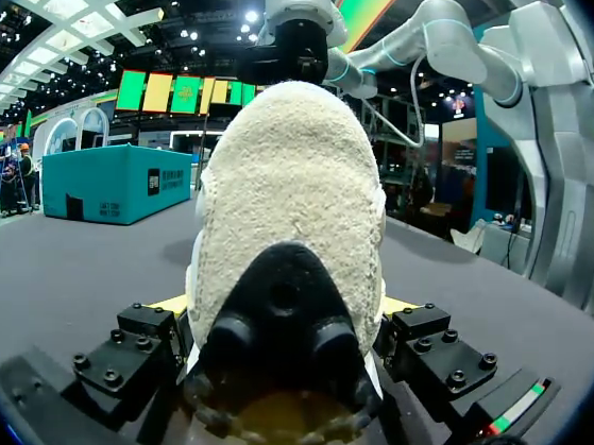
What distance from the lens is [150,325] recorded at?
0.203 ft

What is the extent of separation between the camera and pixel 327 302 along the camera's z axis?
0.062m

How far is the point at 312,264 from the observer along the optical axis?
64mm

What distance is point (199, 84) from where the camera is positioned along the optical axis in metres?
4.431

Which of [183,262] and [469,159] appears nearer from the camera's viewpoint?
[183,262]

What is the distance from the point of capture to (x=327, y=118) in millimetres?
81

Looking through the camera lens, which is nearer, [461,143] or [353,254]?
[353,254]

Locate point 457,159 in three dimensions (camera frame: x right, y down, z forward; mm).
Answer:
(3069, -1164, 3370)

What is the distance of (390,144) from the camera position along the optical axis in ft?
7.968

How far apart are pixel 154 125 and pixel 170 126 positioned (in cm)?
47.1

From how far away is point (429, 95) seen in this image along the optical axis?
4.111 m

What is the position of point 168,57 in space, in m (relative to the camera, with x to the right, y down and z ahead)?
(-3.380, -4.303, 3.988)

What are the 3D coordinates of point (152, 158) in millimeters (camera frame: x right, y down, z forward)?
(-294, -128, 376)

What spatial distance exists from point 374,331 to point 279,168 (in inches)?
2.70

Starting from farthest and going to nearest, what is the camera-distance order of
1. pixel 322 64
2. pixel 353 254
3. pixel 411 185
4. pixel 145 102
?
pixel 145 102 → pixel 411 185 → pixel 322 64 → pixel 353 254

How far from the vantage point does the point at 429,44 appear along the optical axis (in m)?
0.280

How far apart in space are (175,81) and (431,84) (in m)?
6.269

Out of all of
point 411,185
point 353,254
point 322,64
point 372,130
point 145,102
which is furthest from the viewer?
point 145,102

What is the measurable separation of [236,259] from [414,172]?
285.6 centimetres

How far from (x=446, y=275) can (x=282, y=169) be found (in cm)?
25.9

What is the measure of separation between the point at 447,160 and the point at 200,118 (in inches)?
218.31

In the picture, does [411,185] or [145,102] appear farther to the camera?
[145,102]

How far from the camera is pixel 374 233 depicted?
76mm
